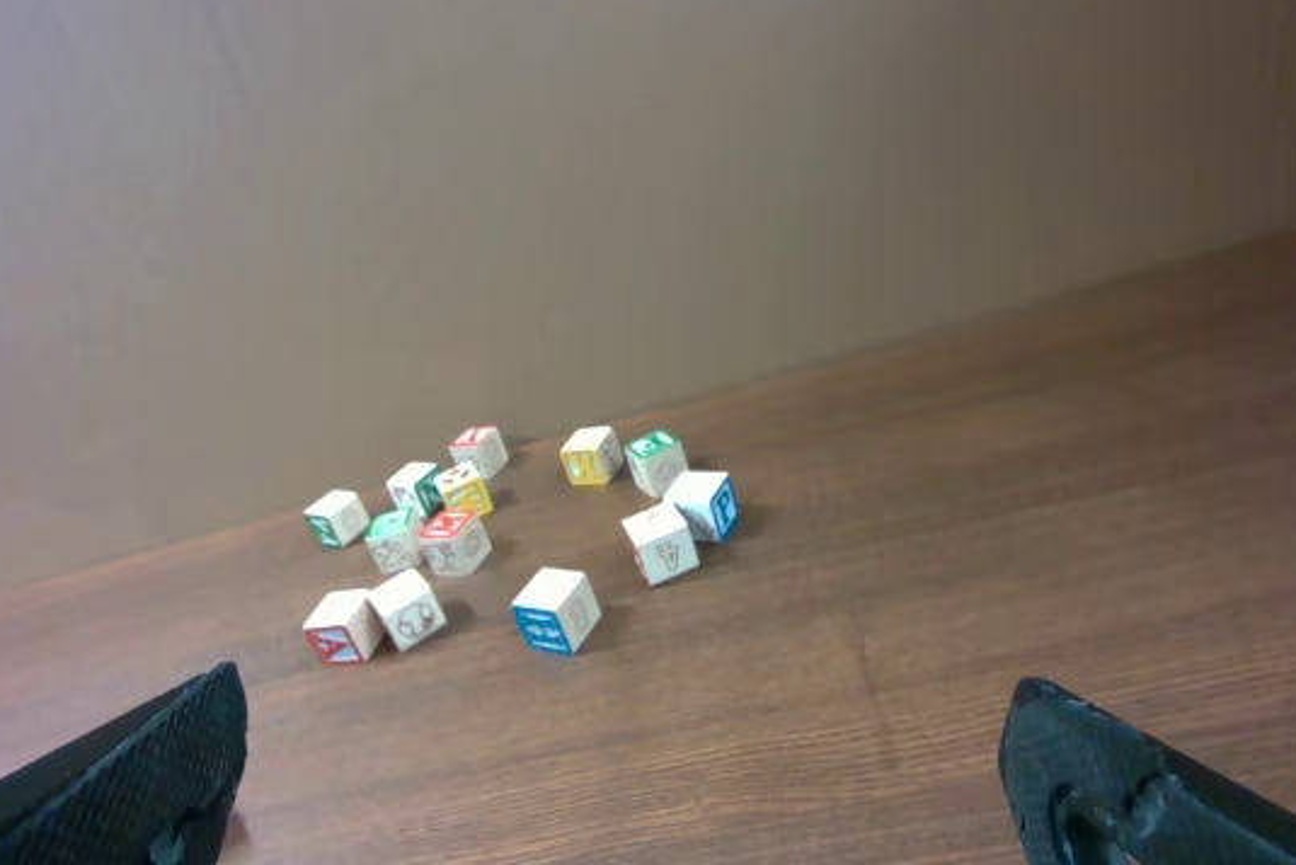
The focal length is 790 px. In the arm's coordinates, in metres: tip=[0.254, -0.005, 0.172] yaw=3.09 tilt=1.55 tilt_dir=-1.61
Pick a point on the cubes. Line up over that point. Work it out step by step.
Cubes: at (555, 609)
Spot straight below the gripper: below the image
Gap right in the image ≈ -0.083 m
Gap up in the image ≈ 0.238 m
Image right, in the arm's axes = (cos(yaw), sin(yaw)) = (cos(3.09), sin(3.09)) = (-0.999, 0.052)
Image up, in the arm's axes = (-sin(yaw), cos(yaw)) = (-0.052, -0.999)
Move = gap right × image right + gap up × image up = -0.083 × (-0.999, 0.052) + 0.238 × (-0.052, -0.999) = (0.071, -0.242) m
Goal = tip + move = (0.254, -0.005) + (0.071, -0.242) = (0.325, -0.247) m
Length of the move = √(0.071² + (-0.242)²) = 0.252 m
Lined up before moving (within 0.02 m)? 0.252 ≥ 0.02, so no
